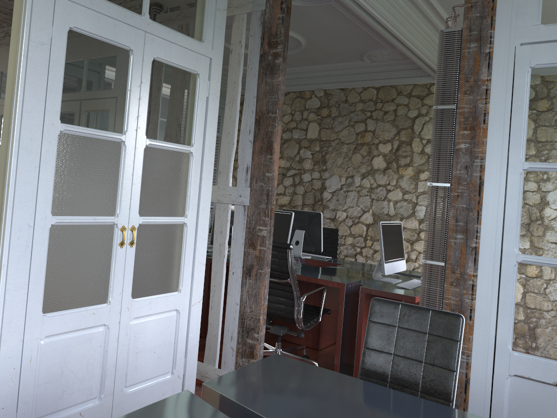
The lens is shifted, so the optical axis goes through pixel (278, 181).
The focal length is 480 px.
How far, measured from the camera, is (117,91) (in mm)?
2478

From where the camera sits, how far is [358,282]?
385cm

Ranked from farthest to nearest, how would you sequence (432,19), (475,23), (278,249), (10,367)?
(432,19) > (278,249) > (475,23) > (10,367)

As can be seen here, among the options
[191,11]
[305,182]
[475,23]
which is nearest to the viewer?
[475,23]

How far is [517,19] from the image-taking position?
7.57ft

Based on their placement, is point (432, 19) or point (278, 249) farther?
point (432, 19)

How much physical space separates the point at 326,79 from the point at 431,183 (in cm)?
399

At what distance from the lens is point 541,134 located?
2.23m

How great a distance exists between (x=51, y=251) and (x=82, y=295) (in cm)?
29

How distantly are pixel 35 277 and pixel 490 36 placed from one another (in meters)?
2.43

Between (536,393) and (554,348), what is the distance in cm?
23

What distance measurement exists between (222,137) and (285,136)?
323cm

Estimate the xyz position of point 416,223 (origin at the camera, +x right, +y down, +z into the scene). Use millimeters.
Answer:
(1580, 472, 5496)

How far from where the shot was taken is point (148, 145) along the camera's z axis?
8.75 ft

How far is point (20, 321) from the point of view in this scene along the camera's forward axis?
2.10 metres

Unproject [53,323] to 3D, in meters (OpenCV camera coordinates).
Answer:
(-1.05, 0.66, 2.24)

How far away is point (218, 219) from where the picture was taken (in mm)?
3399

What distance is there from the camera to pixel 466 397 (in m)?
2.32

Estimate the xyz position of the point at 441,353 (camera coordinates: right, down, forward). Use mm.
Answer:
(701, 735, 2065)

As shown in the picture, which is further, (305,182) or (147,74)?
(305,182)

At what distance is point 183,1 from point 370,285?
2.38 meters

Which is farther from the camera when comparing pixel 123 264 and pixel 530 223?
pixel 123 264

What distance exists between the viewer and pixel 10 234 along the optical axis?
205cm
